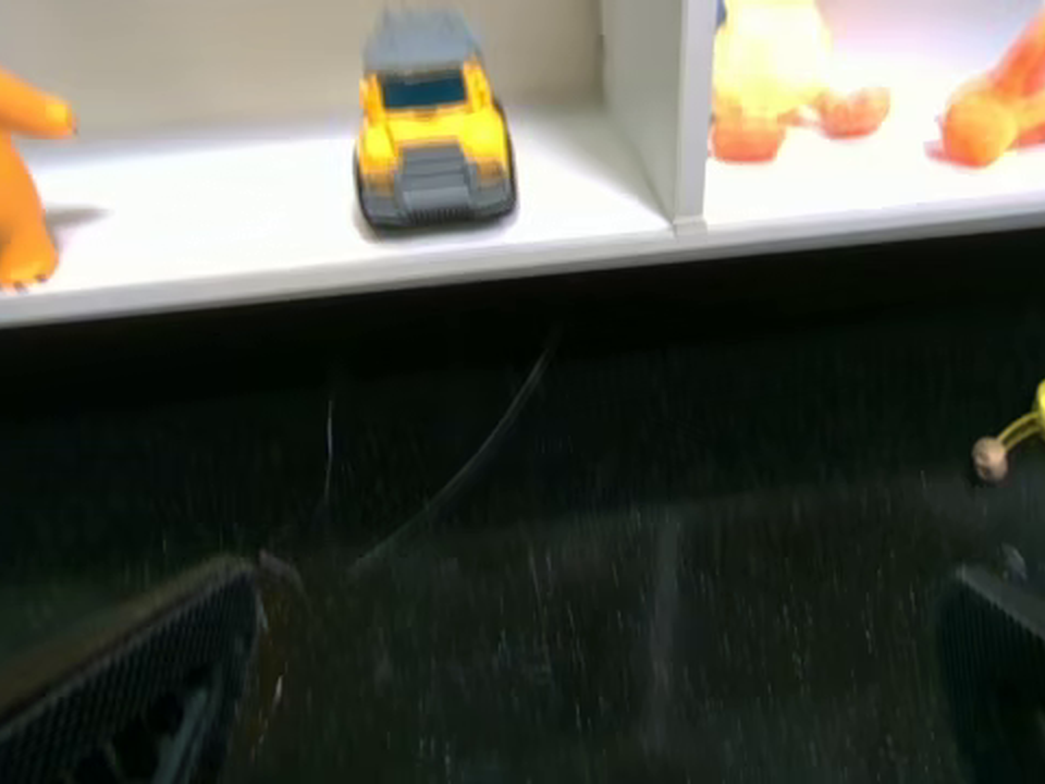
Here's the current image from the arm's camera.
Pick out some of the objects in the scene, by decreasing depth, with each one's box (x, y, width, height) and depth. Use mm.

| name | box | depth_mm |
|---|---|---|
| yellow plush duck | [712, 0, 176, 163] | 326 |
| yellow toy truck | [355, 11, 163, 218] | 264 |

